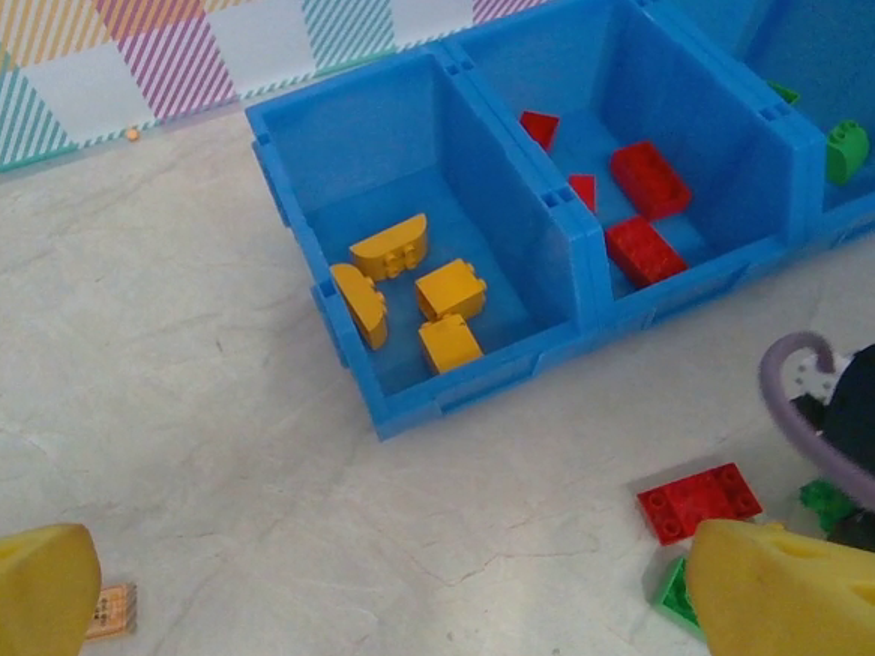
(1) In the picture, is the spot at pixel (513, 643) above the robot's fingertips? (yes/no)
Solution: no
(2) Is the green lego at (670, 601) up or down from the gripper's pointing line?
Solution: down
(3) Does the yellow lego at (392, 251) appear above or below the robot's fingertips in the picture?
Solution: above
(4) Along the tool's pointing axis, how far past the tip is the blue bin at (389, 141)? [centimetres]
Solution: about 42.8 cm
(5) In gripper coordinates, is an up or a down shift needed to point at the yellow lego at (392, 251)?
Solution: down
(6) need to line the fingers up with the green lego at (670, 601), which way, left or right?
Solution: right
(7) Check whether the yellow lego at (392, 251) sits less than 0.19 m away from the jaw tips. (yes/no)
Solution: no
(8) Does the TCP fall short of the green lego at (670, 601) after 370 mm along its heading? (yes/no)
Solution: no
